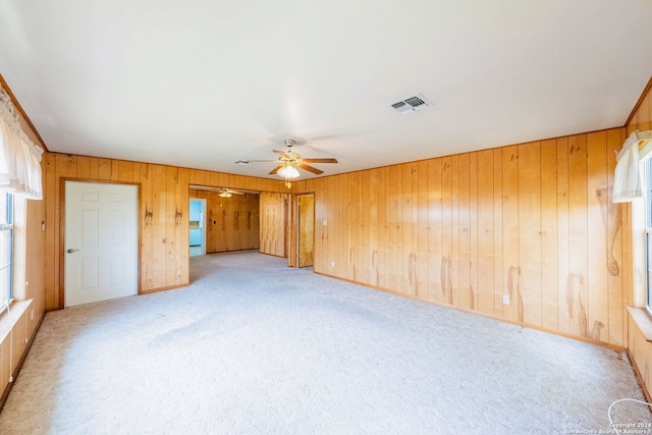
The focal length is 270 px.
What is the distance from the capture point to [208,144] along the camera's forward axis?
358cm

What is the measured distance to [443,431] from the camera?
1.76 metres

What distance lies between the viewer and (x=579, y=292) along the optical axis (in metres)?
3.11

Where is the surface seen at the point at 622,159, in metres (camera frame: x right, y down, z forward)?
(2.50, -0.49, 2.25)

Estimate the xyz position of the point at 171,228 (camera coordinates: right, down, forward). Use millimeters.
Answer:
(-2964, 215, 5121)

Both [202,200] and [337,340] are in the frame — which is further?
[202,200]

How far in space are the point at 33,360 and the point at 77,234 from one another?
230 centimetres

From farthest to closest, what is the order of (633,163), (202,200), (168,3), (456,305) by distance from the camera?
1. (202,200)
2. (456,305)
3. (633,163)
4. (168,3)

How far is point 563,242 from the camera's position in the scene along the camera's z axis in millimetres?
3213

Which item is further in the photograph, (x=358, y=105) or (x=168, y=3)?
(x=358, y=105)

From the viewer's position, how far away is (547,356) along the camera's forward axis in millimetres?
2729

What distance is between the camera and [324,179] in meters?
6.36

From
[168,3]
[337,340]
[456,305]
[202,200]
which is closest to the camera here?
[168,3]

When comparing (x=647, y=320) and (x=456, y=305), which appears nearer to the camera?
(x=647, y=320)

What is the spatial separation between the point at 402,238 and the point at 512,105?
288 centimetres

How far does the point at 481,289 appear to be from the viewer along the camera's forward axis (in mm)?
3865

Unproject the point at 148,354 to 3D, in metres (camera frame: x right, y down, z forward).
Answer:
(-1.79, 1.38, 2.69)

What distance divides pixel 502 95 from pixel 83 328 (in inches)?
201

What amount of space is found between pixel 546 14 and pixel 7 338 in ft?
13.5

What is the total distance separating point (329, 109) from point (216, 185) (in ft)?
13.5

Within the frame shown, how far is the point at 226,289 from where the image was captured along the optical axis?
5043mm

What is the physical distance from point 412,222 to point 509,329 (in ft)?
6.71

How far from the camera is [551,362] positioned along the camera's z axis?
8.57 feet
